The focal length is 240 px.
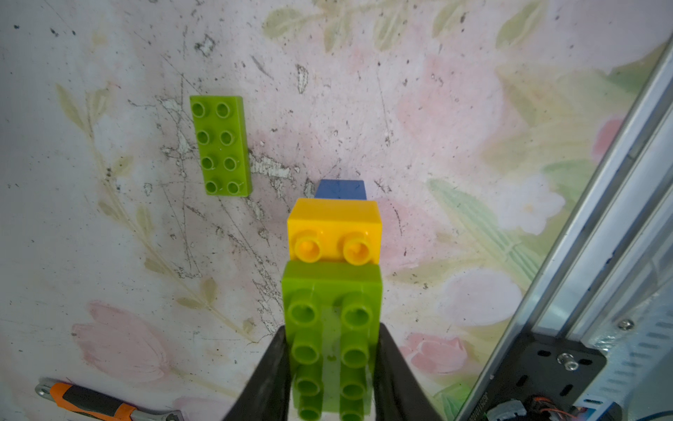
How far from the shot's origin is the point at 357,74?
149mm

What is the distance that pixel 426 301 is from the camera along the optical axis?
0.206 metres

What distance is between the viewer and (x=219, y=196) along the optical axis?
185 mm

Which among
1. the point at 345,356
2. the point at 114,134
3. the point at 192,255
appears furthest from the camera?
the point at 192,255

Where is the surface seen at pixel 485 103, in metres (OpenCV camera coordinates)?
(0.097, -0.060, 0.149)

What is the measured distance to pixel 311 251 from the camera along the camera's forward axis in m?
0.078

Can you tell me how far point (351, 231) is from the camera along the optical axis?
77mm

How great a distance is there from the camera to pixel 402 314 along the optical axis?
0.212 m

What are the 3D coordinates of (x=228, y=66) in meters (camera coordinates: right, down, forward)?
(-0.067, -0.084, 0.152)

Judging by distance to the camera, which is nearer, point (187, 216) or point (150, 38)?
point (150, 38)

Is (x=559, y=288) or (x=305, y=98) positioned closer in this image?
(x=305, y=98)

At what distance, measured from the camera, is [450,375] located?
23.4 centimetres

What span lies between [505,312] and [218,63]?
0.287m

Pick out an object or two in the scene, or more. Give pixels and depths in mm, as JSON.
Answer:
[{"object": "lime green oblong brick", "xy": [331, 287], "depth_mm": 72}]

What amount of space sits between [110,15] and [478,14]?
0.223 m

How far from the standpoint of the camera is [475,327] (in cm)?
21.2

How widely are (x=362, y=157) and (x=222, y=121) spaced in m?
0.097

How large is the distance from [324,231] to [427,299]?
0.168 meters
